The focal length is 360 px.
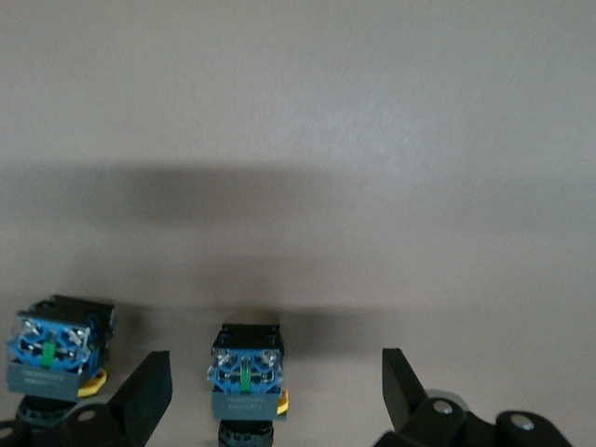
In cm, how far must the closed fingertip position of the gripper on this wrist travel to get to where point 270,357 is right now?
1.9

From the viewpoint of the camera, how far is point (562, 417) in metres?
0.221

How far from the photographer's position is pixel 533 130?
19.1 cm

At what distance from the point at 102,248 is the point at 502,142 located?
0.218m

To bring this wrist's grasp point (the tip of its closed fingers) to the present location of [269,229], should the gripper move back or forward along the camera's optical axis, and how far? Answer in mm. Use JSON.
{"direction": "forward", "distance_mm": 27}

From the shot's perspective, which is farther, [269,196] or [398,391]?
[269,196]

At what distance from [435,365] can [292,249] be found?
0.109m

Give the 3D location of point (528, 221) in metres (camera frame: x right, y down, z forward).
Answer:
(0.127, -0.002, 0.199)

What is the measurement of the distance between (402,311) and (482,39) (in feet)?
0.489

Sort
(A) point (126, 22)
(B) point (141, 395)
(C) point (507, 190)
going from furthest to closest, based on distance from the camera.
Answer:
(C) point (507, 190)
(A) point (126, 22)
(B) point (141, 395)

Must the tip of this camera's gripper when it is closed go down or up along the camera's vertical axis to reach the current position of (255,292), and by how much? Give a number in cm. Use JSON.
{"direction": "up", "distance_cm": 2.3}

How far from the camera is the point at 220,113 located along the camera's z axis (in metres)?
0.180

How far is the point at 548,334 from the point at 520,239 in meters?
0.062

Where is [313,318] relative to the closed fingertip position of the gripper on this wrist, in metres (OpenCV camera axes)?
(0.018, -0.008, 0.037)

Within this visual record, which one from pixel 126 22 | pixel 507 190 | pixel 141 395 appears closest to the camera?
pixel 141 395

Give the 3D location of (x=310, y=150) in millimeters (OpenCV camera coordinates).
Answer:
(5, -38, 185)

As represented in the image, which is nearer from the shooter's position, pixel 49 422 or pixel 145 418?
pixel 145 418

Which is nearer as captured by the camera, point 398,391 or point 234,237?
point 398,391

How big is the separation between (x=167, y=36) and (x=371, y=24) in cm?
10.0

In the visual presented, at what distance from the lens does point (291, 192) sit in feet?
0.618

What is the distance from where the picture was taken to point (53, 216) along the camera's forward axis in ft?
0.600

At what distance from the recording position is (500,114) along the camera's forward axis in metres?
0.188

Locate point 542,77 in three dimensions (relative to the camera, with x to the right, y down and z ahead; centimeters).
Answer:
(12.7, -7.7, 18.6)

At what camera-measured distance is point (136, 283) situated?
19.1cm

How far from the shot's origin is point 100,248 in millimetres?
187

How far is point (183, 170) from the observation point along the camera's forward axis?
0.601 ft

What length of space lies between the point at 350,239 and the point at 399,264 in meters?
0.031
